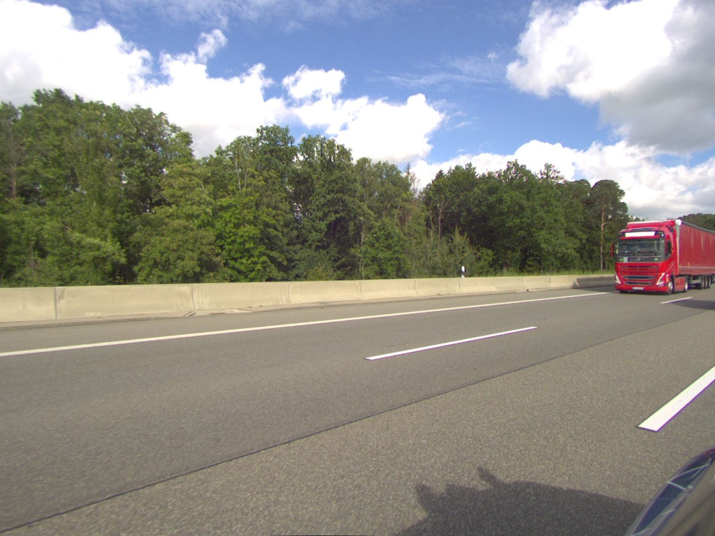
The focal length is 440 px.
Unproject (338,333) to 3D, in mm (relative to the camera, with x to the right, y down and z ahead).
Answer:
(-412, 1346, 9524)

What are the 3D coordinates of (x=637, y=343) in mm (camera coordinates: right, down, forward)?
(5203, 1359, 8737)

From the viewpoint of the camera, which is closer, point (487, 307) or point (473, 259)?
point (487, 307)

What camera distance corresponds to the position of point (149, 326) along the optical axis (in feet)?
32.2

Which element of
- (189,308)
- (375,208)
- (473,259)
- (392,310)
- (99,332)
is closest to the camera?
(99,332)

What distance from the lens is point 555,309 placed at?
50.9 ft

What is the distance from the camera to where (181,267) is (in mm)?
33761

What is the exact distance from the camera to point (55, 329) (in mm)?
9132

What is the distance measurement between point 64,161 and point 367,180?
141 feet

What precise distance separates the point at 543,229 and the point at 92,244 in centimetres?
5461

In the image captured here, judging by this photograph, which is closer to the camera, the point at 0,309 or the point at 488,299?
the point at 0,309

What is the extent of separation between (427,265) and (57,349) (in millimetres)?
58084

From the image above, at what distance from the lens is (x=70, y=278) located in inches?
1485

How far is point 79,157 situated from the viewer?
3732 centimetres

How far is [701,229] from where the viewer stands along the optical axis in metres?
30.1

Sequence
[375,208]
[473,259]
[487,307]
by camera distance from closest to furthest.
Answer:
[487,307] < [473,259] < [375,208]

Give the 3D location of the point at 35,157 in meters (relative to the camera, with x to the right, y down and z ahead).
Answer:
(-33.99, -11.27, 44.28)

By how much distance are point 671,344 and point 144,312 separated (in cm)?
1196

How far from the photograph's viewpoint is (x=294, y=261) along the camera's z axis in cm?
6545

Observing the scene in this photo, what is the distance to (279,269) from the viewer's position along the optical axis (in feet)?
181

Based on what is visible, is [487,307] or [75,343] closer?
[75,343]

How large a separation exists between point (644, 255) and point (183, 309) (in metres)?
24.4

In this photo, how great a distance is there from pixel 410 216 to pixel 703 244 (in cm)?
4328
